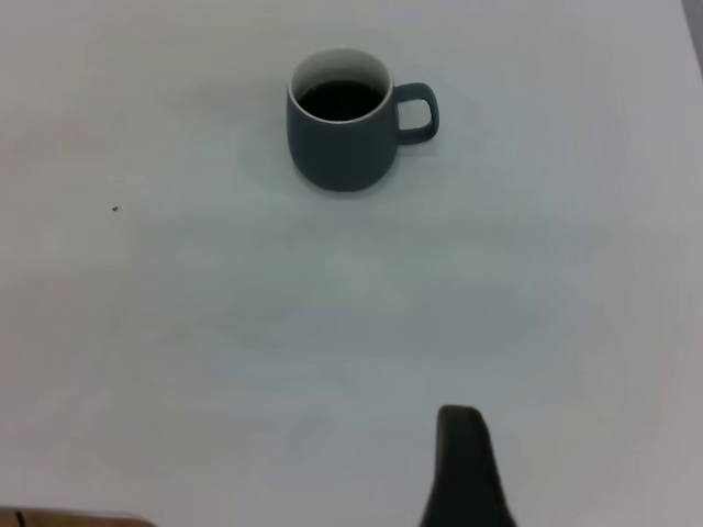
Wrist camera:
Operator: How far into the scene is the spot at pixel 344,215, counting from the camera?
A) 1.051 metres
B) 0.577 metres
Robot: B) 0.577 metres
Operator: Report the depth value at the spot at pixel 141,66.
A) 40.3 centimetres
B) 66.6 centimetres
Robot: B) 66.6 centimetres
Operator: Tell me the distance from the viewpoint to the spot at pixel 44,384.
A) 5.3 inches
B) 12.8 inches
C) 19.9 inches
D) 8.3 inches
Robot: C) 19.9 inches
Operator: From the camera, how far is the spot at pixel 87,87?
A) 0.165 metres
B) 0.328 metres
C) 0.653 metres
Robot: C) 0.653 metres
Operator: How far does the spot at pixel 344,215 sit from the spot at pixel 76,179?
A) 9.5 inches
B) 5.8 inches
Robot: A) 9.5 inches
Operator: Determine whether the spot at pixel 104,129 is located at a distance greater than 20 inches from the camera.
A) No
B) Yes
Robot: B) Yes
